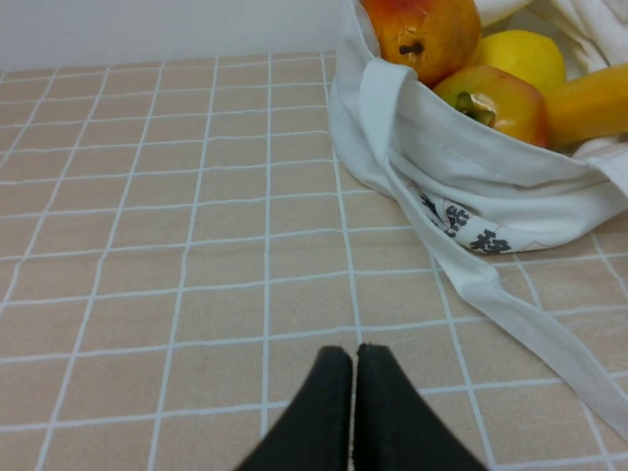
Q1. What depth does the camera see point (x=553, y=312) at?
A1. Roughly 11.6 inches.

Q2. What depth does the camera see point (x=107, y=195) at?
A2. Roughly 15.2 inches.

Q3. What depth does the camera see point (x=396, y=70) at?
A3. Roughly 11.0 inches.

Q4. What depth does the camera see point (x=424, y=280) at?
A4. Roughly 12.4 inches.

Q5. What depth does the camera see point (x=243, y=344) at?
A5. Roughly 11.4 inches.

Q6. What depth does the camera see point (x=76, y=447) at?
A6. Roughly 9.9 inches.

